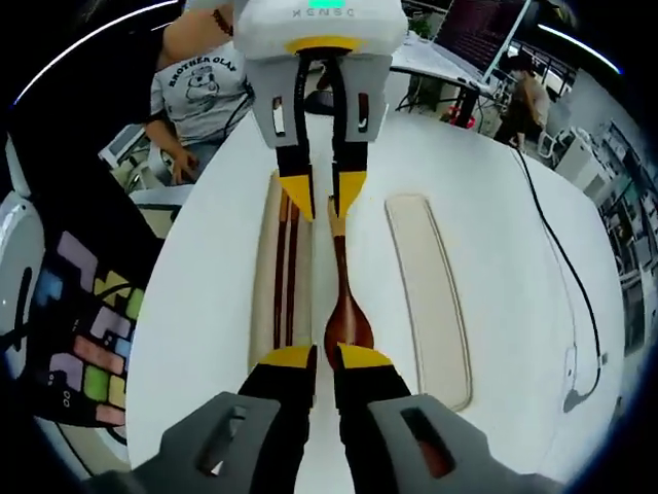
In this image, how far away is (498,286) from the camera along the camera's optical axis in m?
0.19

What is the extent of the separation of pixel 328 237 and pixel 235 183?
0.14 m

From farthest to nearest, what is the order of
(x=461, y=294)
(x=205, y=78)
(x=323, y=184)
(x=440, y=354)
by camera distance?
(x=205, y=78) → (x=323, y=184) → (x=461, y=294) → (x=440, y=354)

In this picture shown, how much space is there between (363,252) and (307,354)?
130mm

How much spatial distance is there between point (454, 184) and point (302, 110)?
0.776ft

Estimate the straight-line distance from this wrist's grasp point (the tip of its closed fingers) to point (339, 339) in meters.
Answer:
0.04

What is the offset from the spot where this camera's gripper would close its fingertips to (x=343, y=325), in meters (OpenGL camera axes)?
(0.002, -0.008, -0.037)

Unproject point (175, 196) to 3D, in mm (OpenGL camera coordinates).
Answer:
(-307, 102, -354)

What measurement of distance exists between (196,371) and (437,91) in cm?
238.0

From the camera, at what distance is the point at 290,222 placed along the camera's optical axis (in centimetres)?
22.1

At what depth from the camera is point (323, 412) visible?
138 mm

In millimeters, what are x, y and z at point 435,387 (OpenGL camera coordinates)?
(95, -124, -143)

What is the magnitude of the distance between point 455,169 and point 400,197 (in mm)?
127

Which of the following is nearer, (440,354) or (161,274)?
(440,354)

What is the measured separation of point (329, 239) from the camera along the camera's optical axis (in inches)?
8.43

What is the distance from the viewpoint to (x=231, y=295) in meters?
0.19

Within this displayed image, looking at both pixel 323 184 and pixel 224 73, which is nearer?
pixel 323 184

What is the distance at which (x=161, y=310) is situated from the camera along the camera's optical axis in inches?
6.86

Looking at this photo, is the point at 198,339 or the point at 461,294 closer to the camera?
the point at 198,339

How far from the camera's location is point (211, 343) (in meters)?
0.16

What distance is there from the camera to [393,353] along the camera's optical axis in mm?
162

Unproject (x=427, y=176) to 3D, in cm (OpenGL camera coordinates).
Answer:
(13.6, 9.4, -26.1)

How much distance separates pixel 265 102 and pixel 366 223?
0.15 m

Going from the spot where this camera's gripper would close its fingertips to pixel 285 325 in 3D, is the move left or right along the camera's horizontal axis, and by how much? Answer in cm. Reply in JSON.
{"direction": "left", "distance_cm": 4.6}

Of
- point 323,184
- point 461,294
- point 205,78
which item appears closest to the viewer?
point 461,294

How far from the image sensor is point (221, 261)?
0.20 metres

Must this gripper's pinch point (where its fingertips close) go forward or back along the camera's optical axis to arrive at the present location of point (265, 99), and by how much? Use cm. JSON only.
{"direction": "back", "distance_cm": 2.1}
